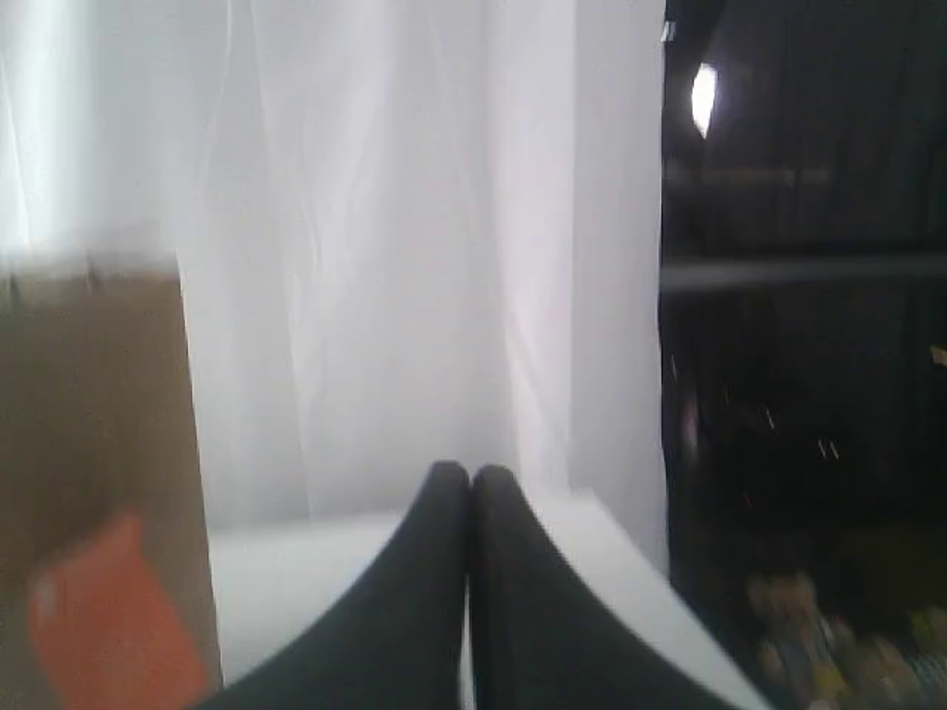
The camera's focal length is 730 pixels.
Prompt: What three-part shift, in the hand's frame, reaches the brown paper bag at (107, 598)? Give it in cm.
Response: 15.7 to the left, 15.3 down and 16.0 forward

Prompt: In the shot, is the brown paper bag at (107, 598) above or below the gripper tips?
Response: below

